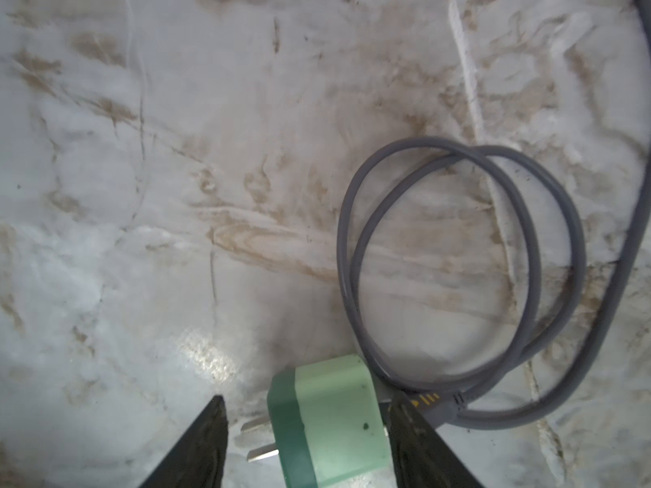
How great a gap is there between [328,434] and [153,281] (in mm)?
100

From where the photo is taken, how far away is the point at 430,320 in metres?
0.138

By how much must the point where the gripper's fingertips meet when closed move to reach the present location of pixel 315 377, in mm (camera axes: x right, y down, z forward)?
(2, -5, 13)

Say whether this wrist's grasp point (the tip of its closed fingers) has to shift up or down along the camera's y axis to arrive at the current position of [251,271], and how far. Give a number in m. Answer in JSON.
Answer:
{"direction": "up", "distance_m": 0.041}

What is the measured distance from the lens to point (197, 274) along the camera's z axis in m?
0.127

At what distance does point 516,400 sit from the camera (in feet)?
0.461

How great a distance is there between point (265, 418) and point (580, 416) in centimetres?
15.8

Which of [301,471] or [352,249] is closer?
[301,471]

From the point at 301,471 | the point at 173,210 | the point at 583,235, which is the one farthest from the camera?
the point at 583,235

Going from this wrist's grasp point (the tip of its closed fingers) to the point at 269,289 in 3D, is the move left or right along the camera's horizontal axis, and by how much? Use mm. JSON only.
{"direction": "left", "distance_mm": 21}

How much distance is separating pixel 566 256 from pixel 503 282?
0.119 feet

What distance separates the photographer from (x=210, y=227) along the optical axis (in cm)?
12.9

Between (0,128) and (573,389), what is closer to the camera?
(0,128)

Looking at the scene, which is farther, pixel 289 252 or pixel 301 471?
pixel 289 252

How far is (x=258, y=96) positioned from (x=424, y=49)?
0.288 ft

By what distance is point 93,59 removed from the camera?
128 millimetres

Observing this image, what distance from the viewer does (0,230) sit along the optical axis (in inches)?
4.63

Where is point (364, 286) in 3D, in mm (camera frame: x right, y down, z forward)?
(19, 20, 135)

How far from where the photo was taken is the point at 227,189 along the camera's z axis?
131 mm

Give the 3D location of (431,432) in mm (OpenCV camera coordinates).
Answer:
(29, 48, 75)

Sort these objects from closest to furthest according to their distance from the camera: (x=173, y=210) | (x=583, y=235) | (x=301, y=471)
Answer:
(x=301, y=471) → (x=173, y=210) → (x=583, y=235)

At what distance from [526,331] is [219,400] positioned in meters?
0.145

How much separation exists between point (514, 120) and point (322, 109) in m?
0.100

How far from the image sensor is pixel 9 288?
0.116 meters

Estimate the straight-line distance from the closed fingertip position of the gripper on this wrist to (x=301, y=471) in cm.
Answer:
3.0

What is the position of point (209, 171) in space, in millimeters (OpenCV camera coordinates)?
(-57, -33, 130)

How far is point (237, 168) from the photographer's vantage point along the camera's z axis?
132 millimetres
